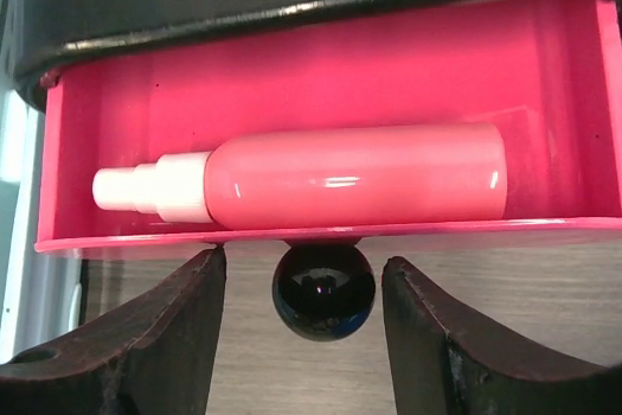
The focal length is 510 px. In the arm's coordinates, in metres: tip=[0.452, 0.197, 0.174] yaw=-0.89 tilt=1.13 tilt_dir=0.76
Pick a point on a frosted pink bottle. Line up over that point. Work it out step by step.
Frosted pink bottle: at (397, 174)
Going straight down, the gripper lands at: (300, 267)
Gap right in the image ≈ 0.028 m
Gap up in the image ≈ 0.022 m
Image right, in the arm's axes = (cos(yaw), sin(yaw)) = (cos(-0.89), sin(-0.89)) = (0.629, -0.777)
Image up, in the arm's axes = (-sin(yaw), cos(yaw)) = (0.777, 0.629)
Move = gap right × image right + gap up × image up = 0.028 × (0.629, -0.777) + 0.022 × (0.777, 0.629) = (0.035, -0.008) m
Target = tip + move = (0.452, 0.197) + (0.035, -0.008) = (0.487, 0.189) m
Distance to move = √(0.035² + (-0.008)²) = 0.036 m
Lined up to begin with (within 0.02 m)? 0.036 ≥ 0.02, so no
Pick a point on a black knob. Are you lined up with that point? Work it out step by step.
Black knob: at (324, 278)
Going straight down, the gripper lands at: (300, 267)
Gap right in the image ≈ 0.007 m
Gap up in the image ≈ -0.003 m
Image right, in the arm's axes = (cos(yaw), sin(yaw)) = (cos(-0.89), sin(-0.89)) = (0.629, -0.777)
Image up, in the arm's axes = (-sin(yaw), cos(yaw)) = (0.777, 0.629)
Move = gap right × image right + gap up × image up = 0.007 × (0.629, -0.777) + (-0.003) × (0.777, 0.629) = (0.002, -0.007) m
Target = tip + move = (0.452, 0.197) + (0.002, -0.007) = (0.454, 0.190) m
Distance to move = √(0.002² + (-0.007)²) = 0.007 m
Lined up (within 0.02 m)? 0.007 < 0.02, so yes
